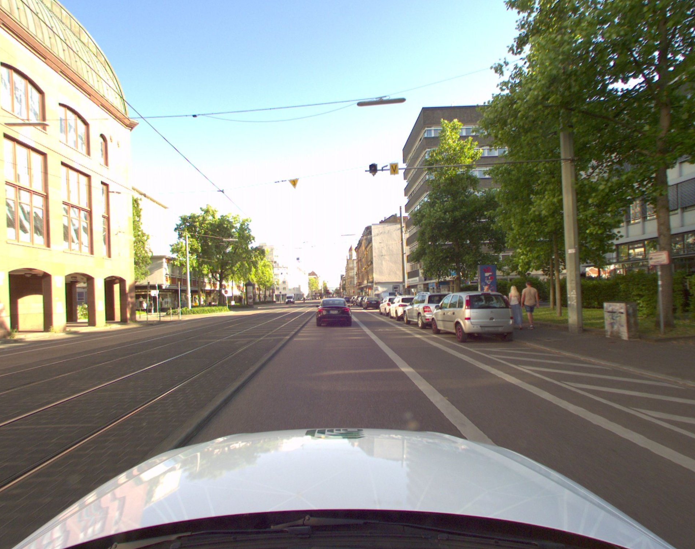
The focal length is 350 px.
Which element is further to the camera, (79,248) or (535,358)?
(79,248)

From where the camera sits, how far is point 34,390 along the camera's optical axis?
6274 millimetres

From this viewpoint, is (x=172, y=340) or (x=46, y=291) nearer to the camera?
(x=172, y=340)

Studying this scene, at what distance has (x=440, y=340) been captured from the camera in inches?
466

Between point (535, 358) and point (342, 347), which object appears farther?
point (342, 347)

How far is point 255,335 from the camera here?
14.1 metres

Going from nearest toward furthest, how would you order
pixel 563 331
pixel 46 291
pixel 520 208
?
pixel 563 331
pixel 520 208
pixel 46 291

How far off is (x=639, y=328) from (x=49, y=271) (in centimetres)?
2757

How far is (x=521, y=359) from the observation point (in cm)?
819

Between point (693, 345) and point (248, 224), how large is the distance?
58.9m

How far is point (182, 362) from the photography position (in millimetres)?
8609

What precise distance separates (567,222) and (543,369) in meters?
7.12

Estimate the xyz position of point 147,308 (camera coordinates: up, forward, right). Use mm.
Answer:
(-4762, 47182, -27841)

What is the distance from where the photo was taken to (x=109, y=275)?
987 inches

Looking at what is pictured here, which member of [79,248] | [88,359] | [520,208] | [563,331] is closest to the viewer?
[88,359]

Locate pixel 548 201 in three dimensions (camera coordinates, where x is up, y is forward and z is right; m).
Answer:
(2.59, 13.58, 7.34)

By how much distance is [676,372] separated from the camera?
259 inches

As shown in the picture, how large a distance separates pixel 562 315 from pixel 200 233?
49.1m

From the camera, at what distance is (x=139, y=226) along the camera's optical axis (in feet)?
149

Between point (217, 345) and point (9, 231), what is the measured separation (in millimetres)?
15314

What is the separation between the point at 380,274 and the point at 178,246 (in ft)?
126

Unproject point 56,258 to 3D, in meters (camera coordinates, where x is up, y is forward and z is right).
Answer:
(0.94, 20.22, -17.37)

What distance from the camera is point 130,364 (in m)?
8.53
